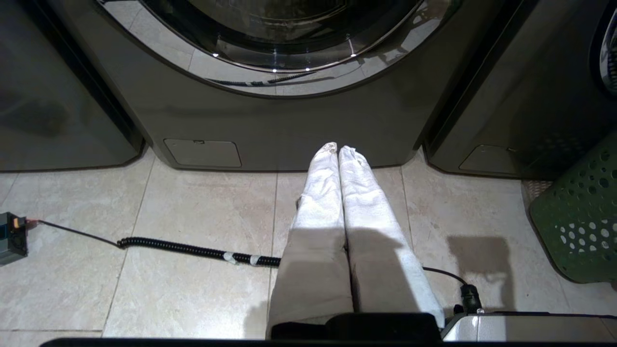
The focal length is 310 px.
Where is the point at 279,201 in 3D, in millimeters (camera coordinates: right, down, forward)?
(-73, 61, 787)

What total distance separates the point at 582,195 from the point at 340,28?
573 millimetres

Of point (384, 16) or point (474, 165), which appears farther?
point (474, 165)

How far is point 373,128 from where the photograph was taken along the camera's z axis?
677 mm

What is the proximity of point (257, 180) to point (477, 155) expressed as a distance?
1.770ft

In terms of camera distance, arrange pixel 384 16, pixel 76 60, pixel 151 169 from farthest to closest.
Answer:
pixel 151 169, pixel 76 60, pixel 384 16

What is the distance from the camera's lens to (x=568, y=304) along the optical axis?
0.68 m

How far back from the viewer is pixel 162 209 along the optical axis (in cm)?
76.2

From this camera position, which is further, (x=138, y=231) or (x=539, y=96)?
(x=138, y=231)

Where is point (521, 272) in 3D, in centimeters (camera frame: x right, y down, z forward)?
(48.6, 22.0, 71.5)

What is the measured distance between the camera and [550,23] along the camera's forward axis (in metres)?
0.46

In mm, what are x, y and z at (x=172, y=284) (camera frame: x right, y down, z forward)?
(-296, 235, 681)

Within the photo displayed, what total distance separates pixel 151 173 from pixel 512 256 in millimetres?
907

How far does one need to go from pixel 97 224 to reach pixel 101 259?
0.09 metres

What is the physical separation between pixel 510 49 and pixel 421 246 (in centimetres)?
44.2

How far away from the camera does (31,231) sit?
0.73 m

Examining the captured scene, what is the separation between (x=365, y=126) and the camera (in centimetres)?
66.8

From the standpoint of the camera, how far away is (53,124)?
647mm

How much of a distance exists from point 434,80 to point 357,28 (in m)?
0.19

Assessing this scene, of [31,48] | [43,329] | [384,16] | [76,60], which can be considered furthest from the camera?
[43,329]

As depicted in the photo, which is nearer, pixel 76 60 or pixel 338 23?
pixel 338 23

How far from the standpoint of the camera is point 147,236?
730 mm

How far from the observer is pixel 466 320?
0.43 m
